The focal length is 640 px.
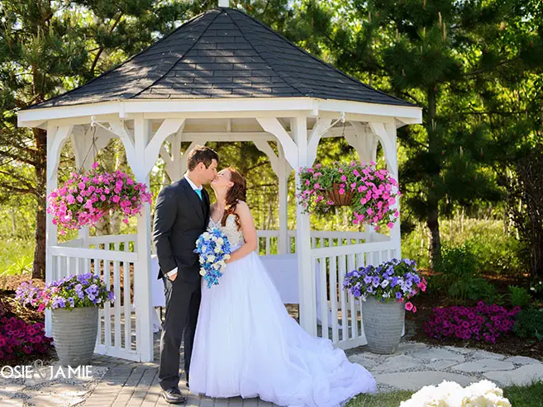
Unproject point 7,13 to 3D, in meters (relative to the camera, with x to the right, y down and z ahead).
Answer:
(-3.53, -2.54, 8.46)

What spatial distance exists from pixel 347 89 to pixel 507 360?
3.13 m

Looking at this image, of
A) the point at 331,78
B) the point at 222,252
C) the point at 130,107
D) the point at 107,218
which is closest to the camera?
the point at 222,252

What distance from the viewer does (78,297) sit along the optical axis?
573cm

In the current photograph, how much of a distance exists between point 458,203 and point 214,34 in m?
4.49

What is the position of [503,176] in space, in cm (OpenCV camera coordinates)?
(344, -40, 948)

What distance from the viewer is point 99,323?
6608mm

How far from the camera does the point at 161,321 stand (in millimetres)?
7827

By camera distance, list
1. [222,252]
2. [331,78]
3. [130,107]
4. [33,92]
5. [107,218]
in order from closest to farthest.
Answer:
[222,252]
[130,107]
[331,78]
[33,92]
[107,218]

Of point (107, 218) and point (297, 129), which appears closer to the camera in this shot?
point (297, 129)

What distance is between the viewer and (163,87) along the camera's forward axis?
6146 millimetres

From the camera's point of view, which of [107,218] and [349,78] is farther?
[107,218]

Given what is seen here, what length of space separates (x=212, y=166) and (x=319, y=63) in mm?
2923

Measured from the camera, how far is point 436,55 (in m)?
8.40

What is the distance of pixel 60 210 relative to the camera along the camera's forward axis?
5619 millimetres

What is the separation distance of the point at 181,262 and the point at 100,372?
1627mm

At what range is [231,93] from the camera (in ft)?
19.6

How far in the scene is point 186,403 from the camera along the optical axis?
483 centimetres

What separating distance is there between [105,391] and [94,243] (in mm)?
2887

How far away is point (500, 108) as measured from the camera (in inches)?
401

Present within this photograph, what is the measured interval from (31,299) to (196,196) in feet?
6.96

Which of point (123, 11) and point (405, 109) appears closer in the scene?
point (405, 109)

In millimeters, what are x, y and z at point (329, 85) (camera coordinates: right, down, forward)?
(606, -1239, 6682)
